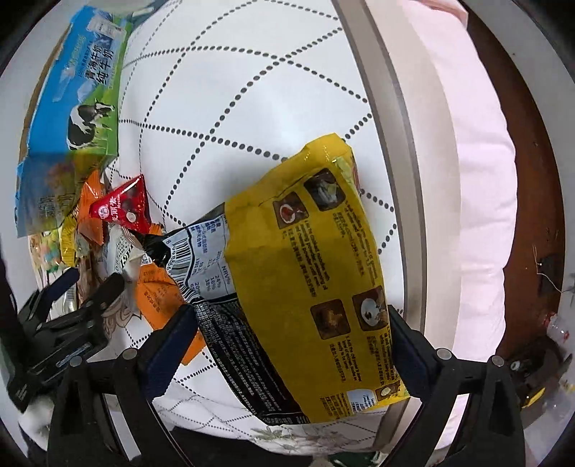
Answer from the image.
Compared with point (x=443, y=134), is point (x=127, y=315) closer to the camera? Return a boolean.
Answer:
False
Is point (x=234, y=344) in excess of 0.04 metres from the lens? Return a boolean.
Answer:
True
Is point (x=371, y=87) farther from the camera than point (x=455, y=310), or is it the other way around? Answer in a sentence.
Answer:
Out of point (x=371, y=87) and point (x=455, y=310), the one further from the camera is point (x=455, y=310).
Tell me how far it is between point (x=437, y=286) and point (x=455, y=310). Measure in metres. No need to be exact. Tell me briefly.
Answer:
The estimated distance from point (x=455, y=310) to point (x=437, y=286) is 0.03 metres.
What's the depth to point (x=452, y=237)? Measure in metres. No need to be exact. Tell me briefly.
Answer:
The camera sees point (x=452, y=237) at a depth of 0.09 metres.
Depth of point (x=437, y=286) from the viewer? Measure in metres. No need to be exact. Tell me briefly.
Answer:
The image puts point (x=437, y=286) at a depth of 0.10 metres.
